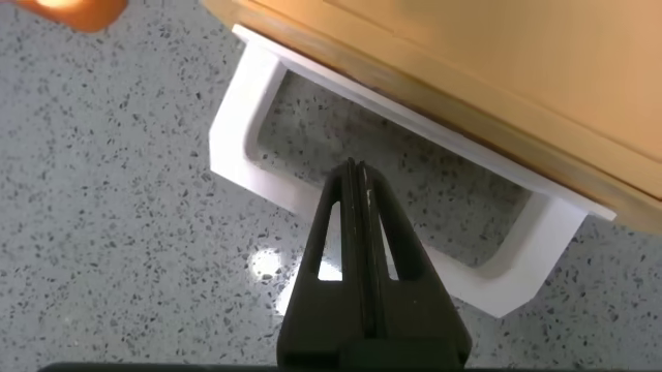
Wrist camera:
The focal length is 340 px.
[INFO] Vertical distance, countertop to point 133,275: 0 cm
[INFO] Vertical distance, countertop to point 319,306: 10 cm
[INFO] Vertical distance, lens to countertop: 18 cm
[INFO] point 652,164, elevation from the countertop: 8 cm
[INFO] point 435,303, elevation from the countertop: 10 cm
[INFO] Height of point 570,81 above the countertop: 8 cm
